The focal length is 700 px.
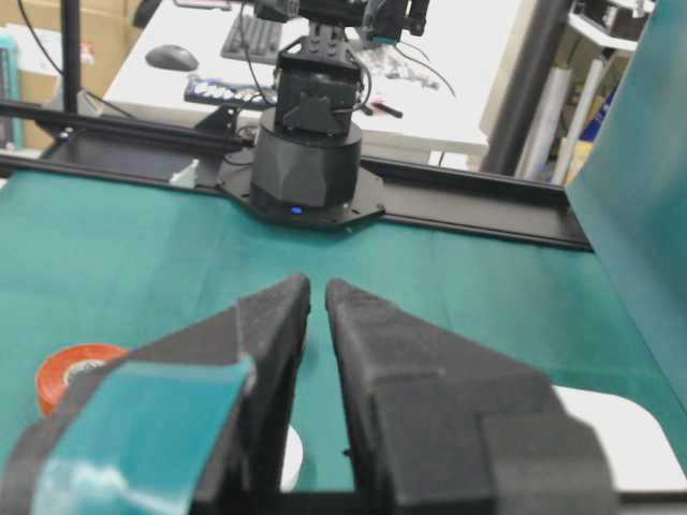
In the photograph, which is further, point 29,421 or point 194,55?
point 194,55

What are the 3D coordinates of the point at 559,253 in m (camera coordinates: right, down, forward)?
(0.268, -0.016, 0.846)

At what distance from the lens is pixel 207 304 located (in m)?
0.634

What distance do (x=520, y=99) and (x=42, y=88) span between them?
5.188 feet

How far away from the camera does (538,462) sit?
0.078 metres

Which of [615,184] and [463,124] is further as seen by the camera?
[463,124]

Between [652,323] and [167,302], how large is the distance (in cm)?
47.1

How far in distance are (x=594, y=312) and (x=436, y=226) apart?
208 millimetres

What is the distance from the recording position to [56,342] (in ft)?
1.824

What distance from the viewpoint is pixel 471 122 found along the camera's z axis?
1340mm

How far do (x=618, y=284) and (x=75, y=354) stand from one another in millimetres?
569

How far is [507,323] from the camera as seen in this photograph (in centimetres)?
69.4

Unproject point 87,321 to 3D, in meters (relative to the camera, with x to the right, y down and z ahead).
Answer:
(-0.211, 0.046, 0.586)

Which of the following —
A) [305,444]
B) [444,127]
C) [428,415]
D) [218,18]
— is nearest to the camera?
[428,415]

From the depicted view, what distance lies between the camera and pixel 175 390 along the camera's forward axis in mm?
85

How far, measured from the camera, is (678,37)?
718 mm

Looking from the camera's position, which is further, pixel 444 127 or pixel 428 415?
pixel 444 127

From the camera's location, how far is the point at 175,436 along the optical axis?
0.078m

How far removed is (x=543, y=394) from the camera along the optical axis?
0.084 metres

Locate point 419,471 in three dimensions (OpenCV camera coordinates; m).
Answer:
(0.009, 0.023, 0.077)

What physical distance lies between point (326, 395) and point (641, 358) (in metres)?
0.329

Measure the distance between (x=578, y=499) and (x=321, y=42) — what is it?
71.1 centimetres

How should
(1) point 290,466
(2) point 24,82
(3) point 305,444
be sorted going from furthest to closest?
(2) point 24,82, (3) point 305,444, (1) point 290,466
